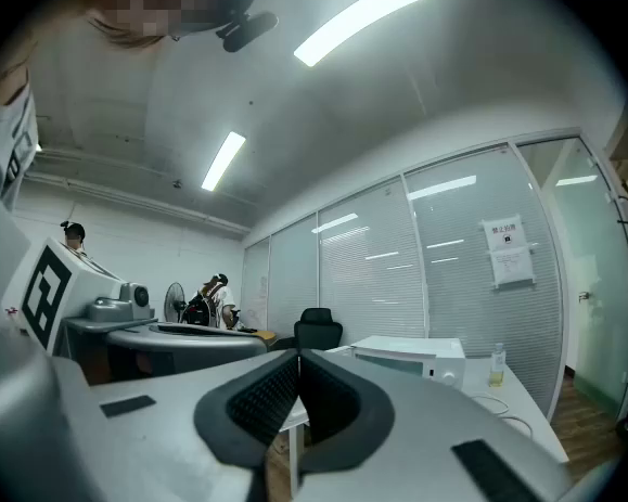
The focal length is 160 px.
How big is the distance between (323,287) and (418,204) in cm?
123.0

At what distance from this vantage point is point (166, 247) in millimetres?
2388

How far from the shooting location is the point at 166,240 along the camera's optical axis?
2.41 metres

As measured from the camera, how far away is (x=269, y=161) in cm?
261.2

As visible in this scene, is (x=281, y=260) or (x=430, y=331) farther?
(x=281, y=260)

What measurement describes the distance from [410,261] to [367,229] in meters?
0.52

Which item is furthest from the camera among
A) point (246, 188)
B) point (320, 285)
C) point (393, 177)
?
point (246, 188)

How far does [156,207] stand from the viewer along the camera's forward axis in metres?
2.05

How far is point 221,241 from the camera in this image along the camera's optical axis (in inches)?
124.19

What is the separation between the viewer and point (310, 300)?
183.1 centimetres

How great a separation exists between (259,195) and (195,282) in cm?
219.7

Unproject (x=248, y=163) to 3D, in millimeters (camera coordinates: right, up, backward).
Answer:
(-1121, 1572, -2599)

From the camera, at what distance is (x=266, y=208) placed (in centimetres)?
305.6

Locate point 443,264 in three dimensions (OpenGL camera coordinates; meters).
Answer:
(0.970, -0.081, -1.062)

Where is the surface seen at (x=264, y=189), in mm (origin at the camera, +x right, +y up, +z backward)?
(-1013, 1291, -3201)

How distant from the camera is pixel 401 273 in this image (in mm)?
1264

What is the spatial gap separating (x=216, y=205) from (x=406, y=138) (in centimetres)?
340.2

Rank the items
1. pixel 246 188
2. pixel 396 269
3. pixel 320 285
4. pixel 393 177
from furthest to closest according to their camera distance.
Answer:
1. pixel 246 188
2. pixel 320 285
3. pixel 393 177
4. pixel 396 269

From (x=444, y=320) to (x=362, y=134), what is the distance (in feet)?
7.17

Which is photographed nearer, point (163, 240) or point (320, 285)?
point (320, 285)

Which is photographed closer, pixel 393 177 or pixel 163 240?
pixel 393 177

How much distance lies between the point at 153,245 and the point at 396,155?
154.84 inches

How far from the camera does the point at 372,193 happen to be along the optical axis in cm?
162.0
